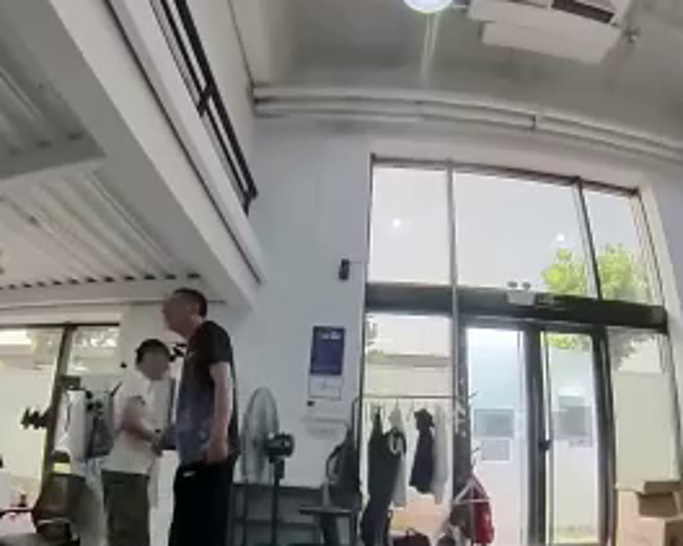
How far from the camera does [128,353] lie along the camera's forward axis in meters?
3.568

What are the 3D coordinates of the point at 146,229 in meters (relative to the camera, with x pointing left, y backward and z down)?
(1.521, -3.018, -0.393)

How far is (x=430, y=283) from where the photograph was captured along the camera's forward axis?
3951 millimetres

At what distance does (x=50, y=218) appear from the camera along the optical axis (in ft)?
9.204

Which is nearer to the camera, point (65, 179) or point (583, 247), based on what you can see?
point (65, 179)

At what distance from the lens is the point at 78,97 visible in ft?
5.241

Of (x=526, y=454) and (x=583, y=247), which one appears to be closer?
(x=526, y=454)

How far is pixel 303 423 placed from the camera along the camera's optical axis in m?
3.159

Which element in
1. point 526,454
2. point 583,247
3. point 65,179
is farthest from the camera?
point 583,247

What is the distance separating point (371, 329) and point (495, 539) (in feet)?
7.666

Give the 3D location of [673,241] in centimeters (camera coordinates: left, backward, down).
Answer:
(-383.2, -379.9, -59.5)

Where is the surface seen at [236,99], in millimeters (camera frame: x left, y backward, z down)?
(1033, -3923, -1750)

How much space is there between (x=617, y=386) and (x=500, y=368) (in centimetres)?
132.8

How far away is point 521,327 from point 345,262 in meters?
1.900

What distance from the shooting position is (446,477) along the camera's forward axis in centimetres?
276.5

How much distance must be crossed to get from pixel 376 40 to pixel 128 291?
395.1 cm

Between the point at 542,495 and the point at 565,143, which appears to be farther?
the point at 565,143

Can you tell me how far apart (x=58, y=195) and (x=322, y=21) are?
3.466 meters

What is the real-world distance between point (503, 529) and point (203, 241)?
3485mm

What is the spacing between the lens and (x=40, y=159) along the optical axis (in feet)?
6.961

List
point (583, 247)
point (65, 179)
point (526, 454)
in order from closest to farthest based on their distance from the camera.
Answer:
point (65, 179)
point (526, 454)
point (583, 247)

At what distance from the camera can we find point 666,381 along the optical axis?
3353mm

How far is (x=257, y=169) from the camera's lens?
174.38 inches
